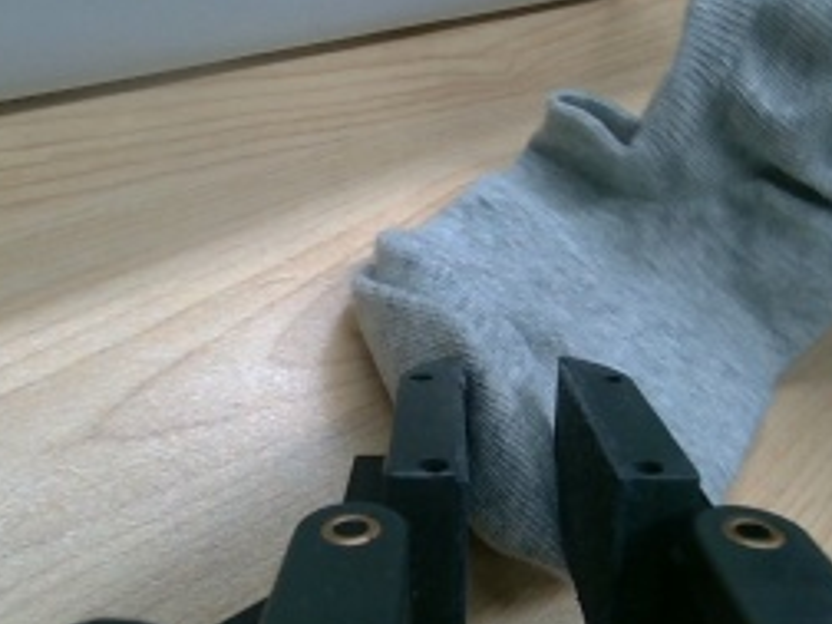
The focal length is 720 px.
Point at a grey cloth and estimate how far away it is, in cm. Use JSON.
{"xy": [665, 252], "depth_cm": 15.2}
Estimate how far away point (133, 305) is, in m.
0.119
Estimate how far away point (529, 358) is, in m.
0.113
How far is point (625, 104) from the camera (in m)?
0.219
